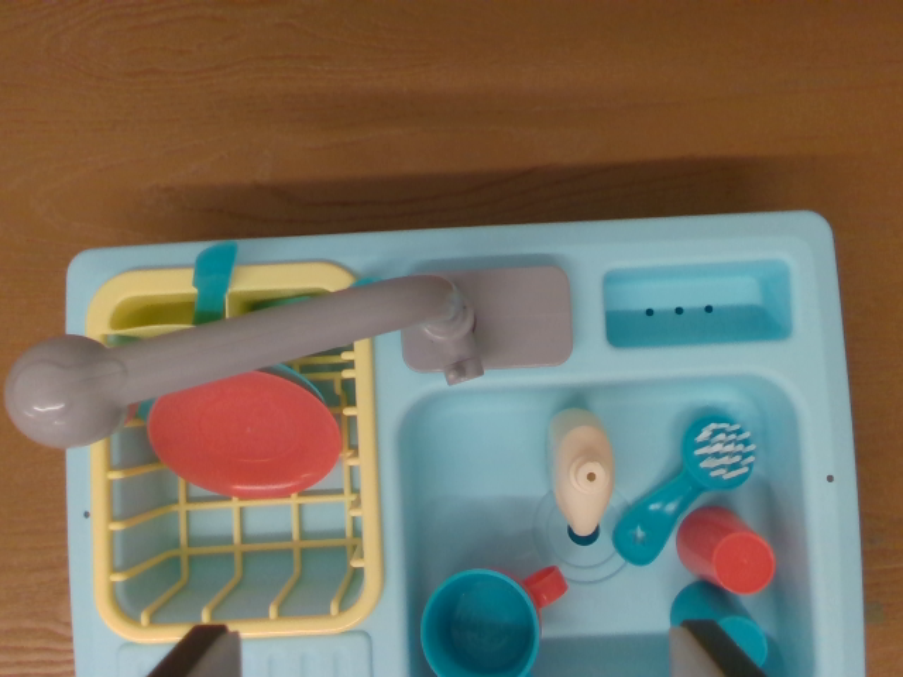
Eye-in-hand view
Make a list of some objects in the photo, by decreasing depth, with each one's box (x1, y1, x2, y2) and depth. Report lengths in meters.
- yellow dish rack: [86, 262, 384, 642]; 0.484 m
- blue toy sink: [68, 213, 865, 677]; 0.476 m
- teal toy utensil: [612, 415, 756, 566]; 0.466 m
- red toy plate: [148, 372, 343, 499]; 0.463 m
- teal toy cup: [420, 567, 567, 677]; 0.463 m
- red toy cup: [677, 506, 776, 595]; 0.434 m
- beige toy bottle: [549, 409, 615, 537]; 0.406 m
- teal toy utensil: [192, 241, 237, 326]; 0.401 m
- gray toy faucet: [4, 275, 484, 449]; 0.239 m

